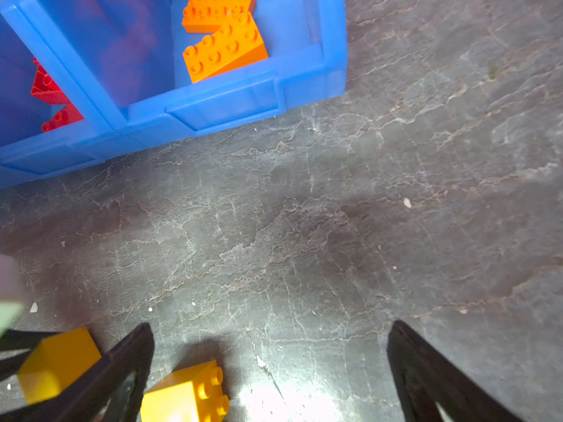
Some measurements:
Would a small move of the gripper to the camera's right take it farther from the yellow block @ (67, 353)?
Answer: yes
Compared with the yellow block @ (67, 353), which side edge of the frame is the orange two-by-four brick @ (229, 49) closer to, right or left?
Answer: right
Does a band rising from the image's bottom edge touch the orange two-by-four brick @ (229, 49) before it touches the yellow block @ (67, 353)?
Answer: no
